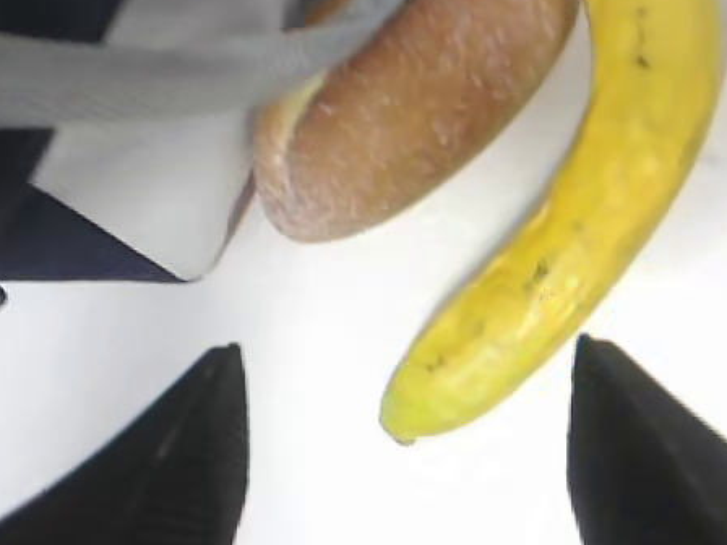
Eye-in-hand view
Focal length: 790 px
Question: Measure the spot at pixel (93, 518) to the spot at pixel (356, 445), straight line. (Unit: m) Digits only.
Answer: 0.255

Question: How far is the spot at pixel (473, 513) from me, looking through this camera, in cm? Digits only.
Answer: 31.0

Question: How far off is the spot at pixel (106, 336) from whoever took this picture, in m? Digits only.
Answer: 0.374

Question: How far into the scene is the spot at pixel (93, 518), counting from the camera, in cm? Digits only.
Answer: 7.8

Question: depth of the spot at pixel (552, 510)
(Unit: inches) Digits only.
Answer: 11.7

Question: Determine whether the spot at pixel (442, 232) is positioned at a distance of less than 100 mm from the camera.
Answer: no

